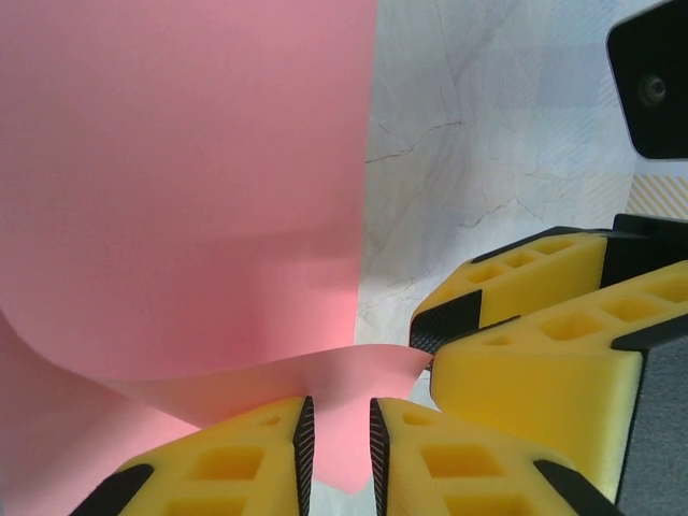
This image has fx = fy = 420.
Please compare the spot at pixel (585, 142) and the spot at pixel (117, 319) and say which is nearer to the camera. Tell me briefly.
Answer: The spot at pixel (117, 319), by the look of it.
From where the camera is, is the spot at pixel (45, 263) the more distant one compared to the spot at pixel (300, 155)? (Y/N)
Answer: N
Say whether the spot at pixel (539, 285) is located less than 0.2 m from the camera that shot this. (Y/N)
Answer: Y
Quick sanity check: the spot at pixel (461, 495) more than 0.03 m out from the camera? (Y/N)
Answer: Y
